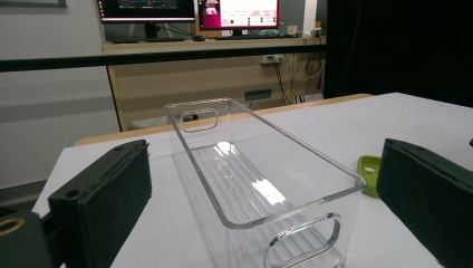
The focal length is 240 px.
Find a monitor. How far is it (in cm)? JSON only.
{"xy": [233, 15], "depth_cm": 179.7}
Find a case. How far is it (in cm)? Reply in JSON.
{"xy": [273, 194], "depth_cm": 26.8}
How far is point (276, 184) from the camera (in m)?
0.276
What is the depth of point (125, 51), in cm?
127.8
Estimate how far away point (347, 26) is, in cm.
131.6
